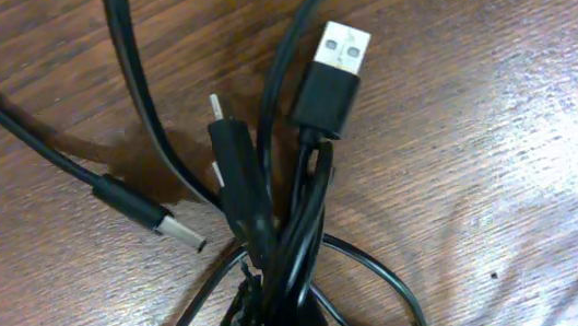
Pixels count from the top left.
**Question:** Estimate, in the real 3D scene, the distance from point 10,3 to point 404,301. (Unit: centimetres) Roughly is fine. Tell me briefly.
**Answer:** Best guess: 15 cm.

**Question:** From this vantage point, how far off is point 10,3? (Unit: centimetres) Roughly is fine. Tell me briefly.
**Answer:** About 9 cm from the camera.

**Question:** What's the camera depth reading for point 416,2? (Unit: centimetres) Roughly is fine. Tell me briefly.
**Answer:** Roughly 10 cm from the viewpoint.

